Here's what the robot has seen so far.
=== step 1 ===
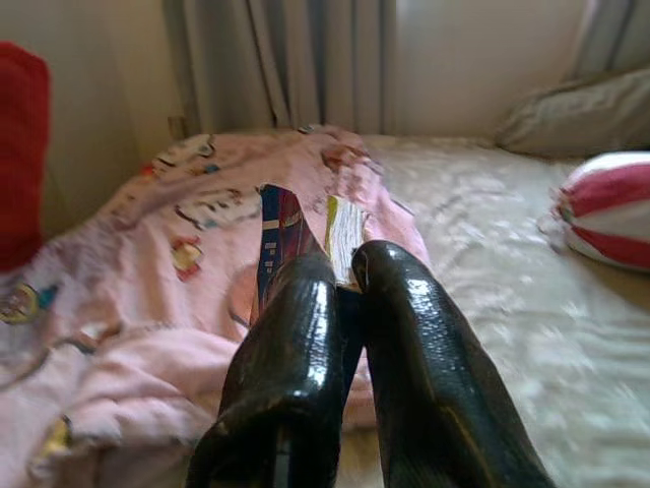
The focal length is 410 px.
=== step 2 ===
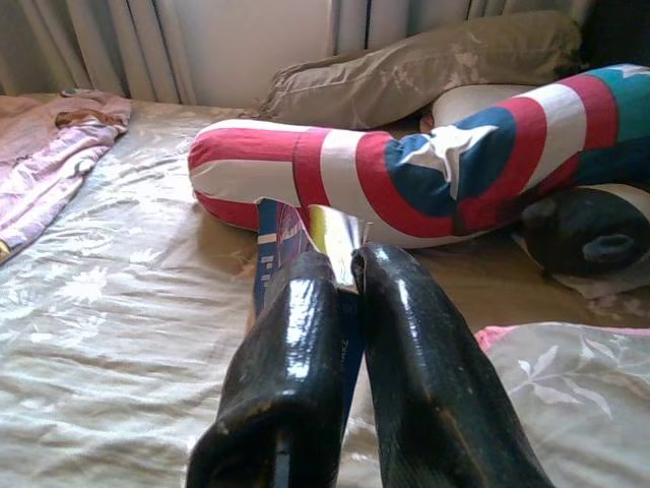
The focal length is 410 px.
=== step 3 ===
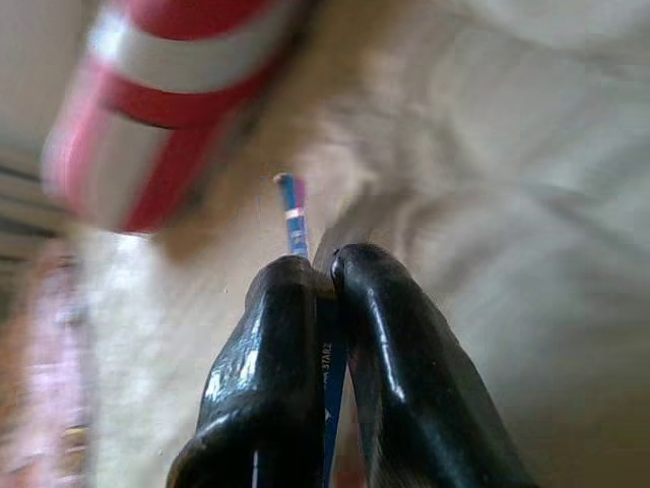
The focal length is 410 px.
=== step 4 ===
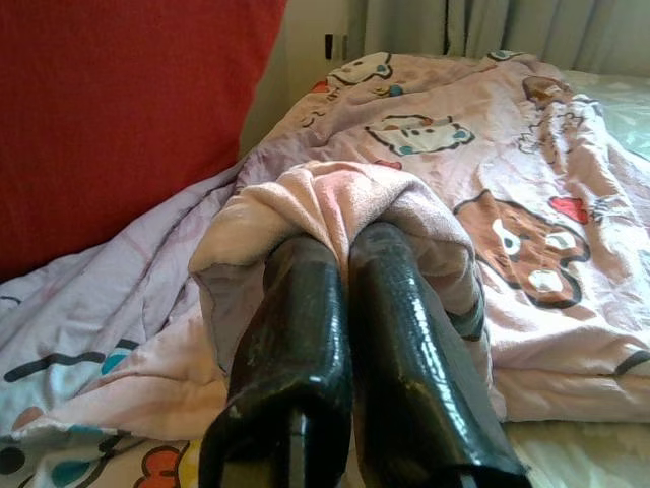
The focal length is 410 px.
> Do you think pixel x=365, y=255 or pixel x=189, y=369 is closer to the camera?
pixel x=365, y=255
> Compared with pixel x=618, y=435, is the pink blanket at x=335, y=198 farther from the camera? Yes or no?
no
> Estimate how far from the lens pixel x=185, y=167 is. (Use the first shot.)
approx. 1037 mm
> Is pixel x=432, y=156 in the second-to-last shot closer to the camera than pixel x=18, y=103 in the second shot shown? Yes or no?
yes
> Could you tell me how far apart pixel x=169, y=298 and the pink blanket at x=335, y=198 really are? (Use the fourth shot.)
approx. 395 mm
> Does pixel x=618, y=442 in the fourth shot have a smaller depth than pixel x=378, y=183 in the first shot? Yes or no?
yes
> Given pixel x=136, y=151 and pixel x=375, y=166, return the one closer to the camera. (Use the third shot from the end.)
pixel x=375, y=166
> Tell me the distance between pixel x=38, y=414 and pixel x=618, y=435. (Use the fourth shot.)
approx. 509 mm
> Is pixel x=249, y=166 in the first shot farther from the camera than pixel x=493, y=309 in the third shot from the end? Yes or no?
yes
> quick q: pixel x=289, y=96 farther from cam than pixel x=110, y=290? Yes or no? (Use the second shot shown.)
yes
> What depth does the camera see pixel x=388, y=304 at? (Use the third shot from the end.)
approx. 72 mm
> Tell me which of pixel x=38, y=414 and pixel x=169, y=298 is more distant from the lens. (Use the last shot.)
pixel x=169, y=298
